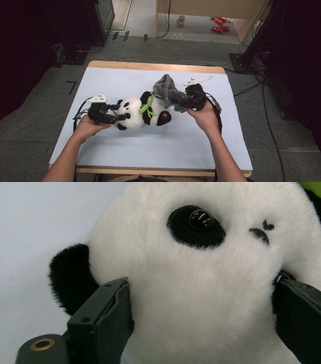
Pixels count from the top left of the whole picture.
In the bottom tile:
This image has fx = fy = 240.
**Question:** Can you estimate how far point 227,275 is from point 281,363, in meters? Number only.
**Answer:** 0.045

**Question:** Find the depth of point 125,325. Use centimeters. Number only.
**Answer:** 9.6

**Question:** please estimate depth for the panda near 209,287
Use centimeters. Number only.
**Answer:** 10.8

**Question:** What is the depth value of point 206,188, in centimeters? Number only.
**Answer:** 10.7

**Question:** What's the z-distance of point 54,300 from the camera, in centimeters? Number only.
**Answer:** 16.9

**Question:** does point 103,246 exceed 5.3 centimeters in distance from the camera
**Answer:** yes

